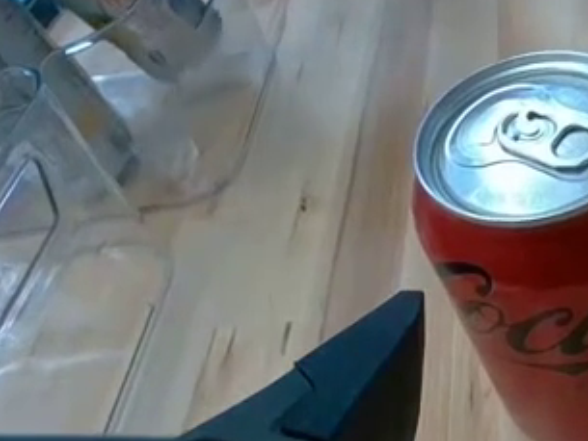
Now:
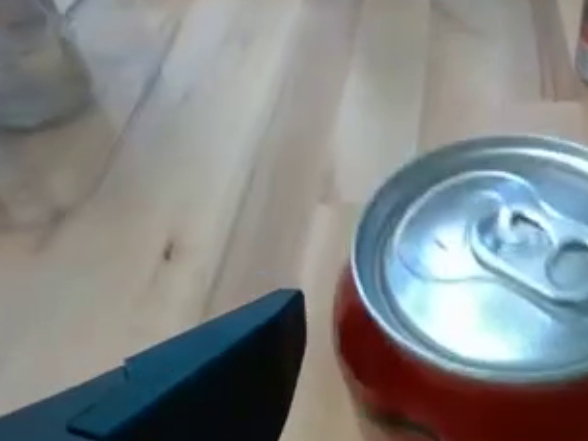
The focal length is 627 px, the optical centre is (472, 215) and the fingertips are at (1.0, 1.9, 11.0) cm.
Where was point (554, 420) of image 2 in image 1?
[568, 249]
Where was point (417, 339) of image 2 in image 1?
[462, 206]
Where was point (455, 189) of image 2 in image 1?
[487, 103]
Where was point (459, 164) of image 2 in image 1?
[489, 84]
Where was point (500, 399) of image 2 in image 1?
[526, 238]
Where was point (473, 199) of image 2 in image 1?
[499, 107]
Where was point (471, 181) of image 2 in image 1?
[499, 95]
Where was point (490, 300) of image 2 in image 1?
[514, 174]
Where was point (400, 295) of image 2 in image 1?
[450, 180]
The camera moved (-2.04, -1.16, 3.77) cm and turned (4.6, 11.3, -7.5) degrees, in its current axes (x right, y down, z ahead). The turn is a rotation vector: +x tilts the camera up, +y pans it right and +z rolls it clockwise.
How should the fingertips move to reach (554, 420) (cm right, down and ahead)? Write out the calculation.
Same point in image 1: (568, 249)
Lens distortion: small
Corrected for the turn = (568, 249) rotated by (-4.6, -11.3, 7.5) degrees = (436, 303)
Shift in x = 436 - 554 = -118 px
Pixels from centre = 436 - 472 = -36 px
Depth = (focal length * move right - pixels from centre * move ahead) / shift = (627 * (-2.04) - (-36) * 3.77) / (-118) = (-1279.08 - (-135.72)) / (-118) = -1143.36 / (-118) = 9.7 cm
Right of the camera = (x - centre x) * depth / focal length = (554 - 472) * 9.7 / 627 = 1.3 cm
Down from the camera = (y - centre y) * depth / focal length = (420 - 215) * 9.7 / 627 = 3.2 cm
From the fingertips = (right, down, depth) - fingertips = (1.3, 3.2, 9.7) - (1.0, 1.9, 11.0) = (0.3, 1.3, -1.3) cm
Between the fingers? yes
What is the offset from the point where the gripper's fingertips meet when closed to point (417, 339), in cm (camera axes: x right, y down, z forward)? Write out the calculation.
Same point in image 1: (462, 206)
Lens distortion: small
Corrected for the turn = (462, 206) rotated by (-4.6, -11.3, 7.5) degrees = (334, 247)
Shift in y = 247 - 339 = -92 px
Pixels from centre = 247 - 215 = 32 px
Depth = (focal length * move down - pixels from centre * move ahead) / shift = (627 * (-1.16) - 32 * 3.77) / (-92) = (-727.32 - 120.64) / (-92) = -847.96 / (-92) = 9.2 cm
Right of the camera = (x - centre x) * depth / focal length = (417 - 472) * 9.2 / 627 = -0.8 cm
Down from the camera = (y - centre y) * depth / focal length = (339 - 215) * 9.2 / 627 = 1.8 cm
From the fingertips = (right, down, depth) - fingertips = (-0.8, 1.8, 9.2) - (1.0, 1.9, 11.0) = (-1.8, -0.1, -1.8) cm
Between the fingers? yes
